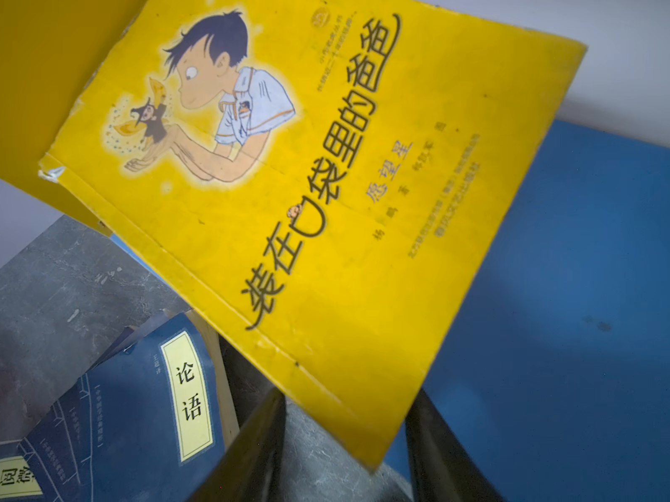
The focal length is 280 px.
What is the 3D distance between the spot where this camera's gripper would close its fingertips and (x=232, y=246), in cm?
6.4

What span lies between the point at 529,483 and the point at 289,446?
0.200 m

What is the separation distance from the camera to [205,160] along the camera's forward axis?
0.118m

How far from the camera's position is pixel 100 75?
0.485 feet

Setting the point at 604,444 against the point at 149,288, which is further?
the point at 149,288

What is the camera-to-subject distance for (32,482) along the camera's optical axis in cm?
26.8

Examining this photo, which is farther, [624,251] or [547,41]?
[624,251]

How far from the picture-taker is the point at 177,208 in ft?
0.385

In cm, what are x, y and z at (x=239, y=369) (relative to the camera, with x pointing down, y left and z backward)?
(11.1, 9.5, -28.8)

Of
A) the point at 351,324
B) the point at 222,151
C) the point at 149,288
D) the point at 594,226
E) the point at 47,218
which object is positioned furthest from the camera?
the point at 47,218

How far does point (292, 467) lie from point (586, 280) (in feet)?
0.822

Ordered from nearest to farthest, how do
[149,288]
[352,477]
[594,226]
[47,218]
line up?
[594,226] → [352,477] → [149,288] → [47,218]

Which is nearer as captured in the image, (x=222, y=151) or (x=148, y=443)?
(x=222, y=151)

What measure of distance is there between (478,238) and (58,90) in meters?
0.204

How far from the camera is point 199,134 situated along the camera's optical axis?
0.122 meters

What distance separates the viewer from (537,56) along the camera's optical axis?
0.297 ft

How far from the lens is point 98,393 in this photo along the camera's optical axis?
0.860 ft

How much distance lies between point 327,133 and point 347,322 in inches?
2.57

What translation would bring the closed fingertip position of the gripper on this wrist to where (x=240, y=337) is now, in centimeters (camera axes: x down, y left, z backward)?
(-2.1, 3.3, -0.1)

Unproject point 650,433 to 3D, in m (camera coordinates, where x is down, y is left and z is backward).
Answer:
(0.066, -0.121, -0.106)

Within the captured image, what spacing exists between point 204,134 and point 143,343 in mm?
224

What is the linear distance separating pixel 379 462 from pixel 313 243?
6.4 cm

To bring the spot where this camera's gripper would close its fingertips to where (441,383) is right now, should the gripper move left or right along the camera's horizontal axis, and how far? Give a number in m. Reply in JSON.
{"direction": "right", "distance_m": 0.046}

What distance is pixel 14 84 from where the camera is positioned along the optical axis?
131mm

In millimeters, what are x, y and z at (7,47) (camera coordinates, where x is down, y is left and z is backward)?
(-84, 143, -125)

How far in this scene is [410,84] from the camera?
10.1 cm

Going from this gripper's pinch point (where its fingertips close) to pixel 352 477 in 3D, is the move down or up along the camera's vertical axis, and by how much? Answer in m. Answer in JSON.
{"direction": "down", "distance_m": 0.125}
